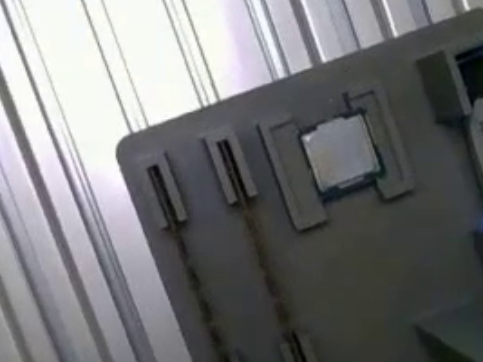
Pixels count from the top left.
1. Teleop here, how wide is the small square silver processor chip so I can set the jaws? (in m) Reply in plain English.
Best guess: 0.033 metres.
2. The flat grey plastic tray is how far from the camera? (in m) Reply in plain English.
Close to 0.370 metres.
